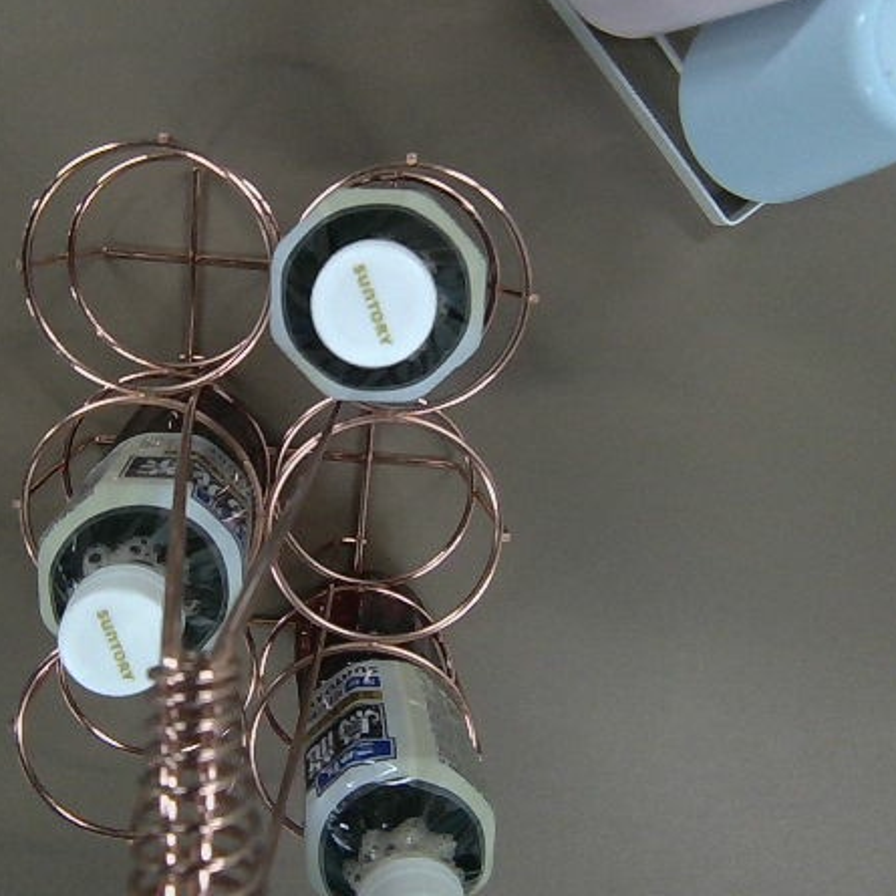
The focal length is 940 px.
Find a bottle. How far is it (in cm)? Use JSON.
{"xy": [379, 276], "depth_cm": 27.8}
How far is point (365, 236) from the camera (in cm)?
28.8
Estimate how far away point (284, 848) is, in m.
0.491
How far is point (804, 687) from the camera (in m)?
0.497
